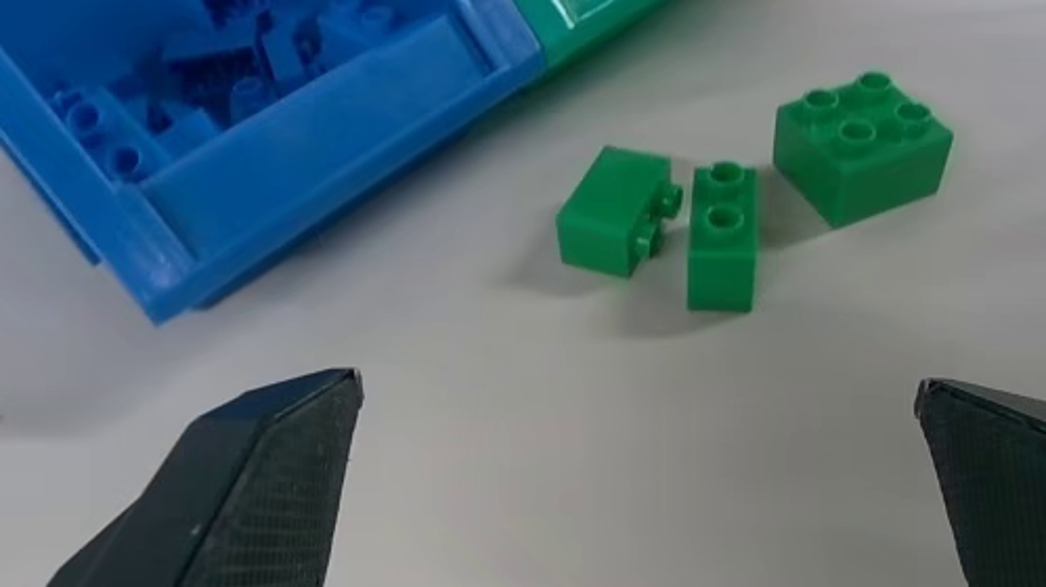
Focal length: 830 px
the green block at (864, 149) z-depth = 0.206 meters
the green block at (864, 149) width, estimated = 0.039 meters
